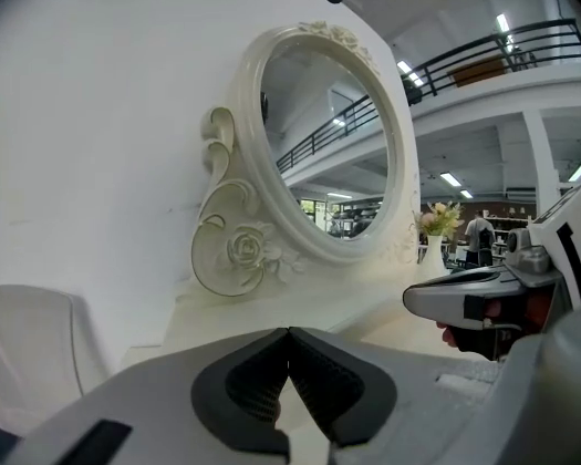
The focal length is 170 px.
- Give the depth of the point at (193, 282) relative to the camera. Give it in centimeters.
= 22.5
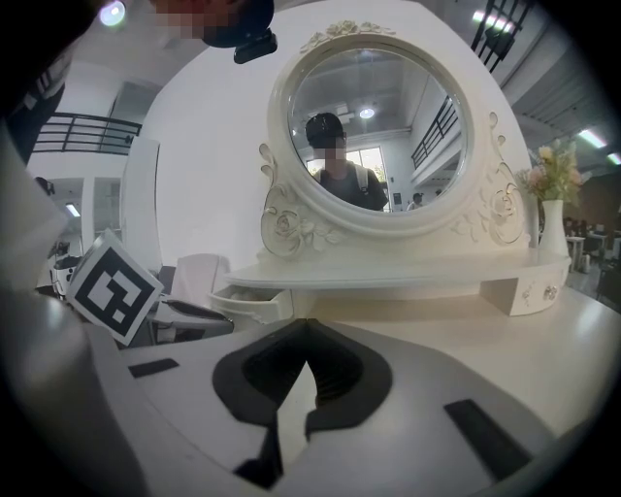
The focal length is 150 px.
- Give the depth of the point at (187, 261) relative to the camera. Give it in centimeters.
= 62.7
